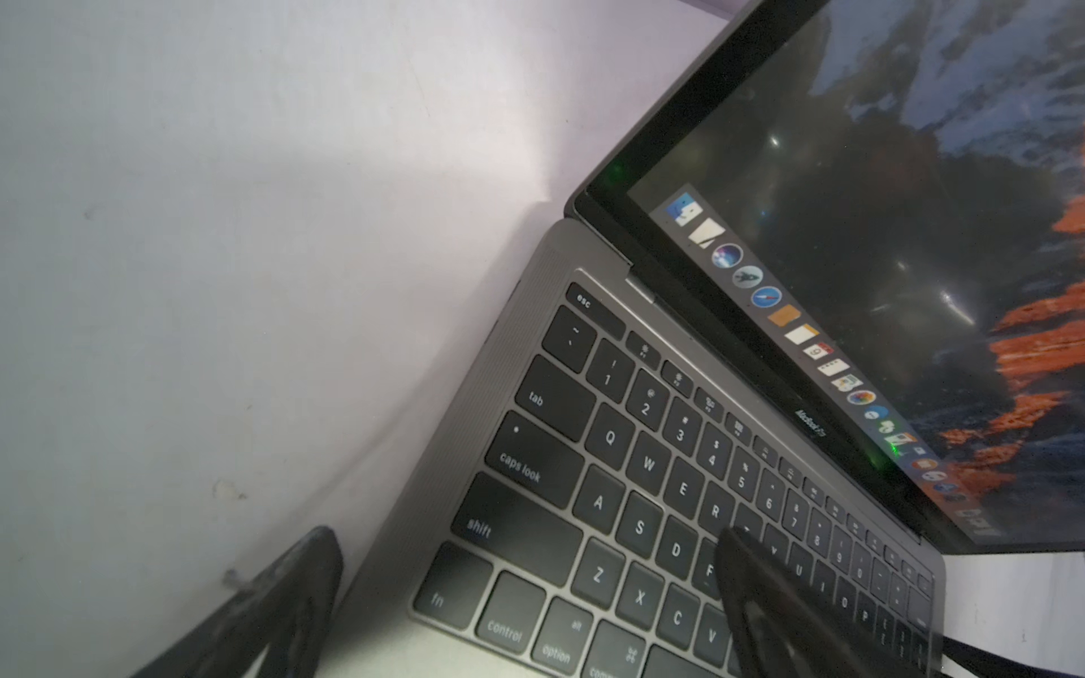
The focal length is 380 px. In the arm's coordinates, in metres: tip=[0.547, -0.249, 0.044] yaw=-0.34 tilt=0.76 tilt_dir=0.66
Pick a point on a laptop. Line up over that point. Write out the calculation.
Laptop: at (781, 351)
Going straight down, the gripper lands at: (507, 529)
Error right in the image ≈ 0.114 m
Error up in the image ≈ 0.052 m
Image right, in the arm's axes = (cos(yaw), sin(yaw)) = (cos(-0.34), sin(-0.34)) = (0.943, -0.333)
Image up, in the arm's axes = (-sin(yaw), cos(yaw)) = (0.333, 0.943)
Move = error right * image right + error up * image up = 0.114 * (0.943, -0.333) + 0.052 * (0.333, 0.943) = (0.125, 0.011) m
Goal = tip + move = (0.547, -0.249) + (0.125, 0.011) = (0.672, -0.238) m
Length of the move = sqrt(0.125^2 + 0.011^2) = 0.125 m
Lined up before the move (within 0.02 m)? 0.125 >= 0.02, so no
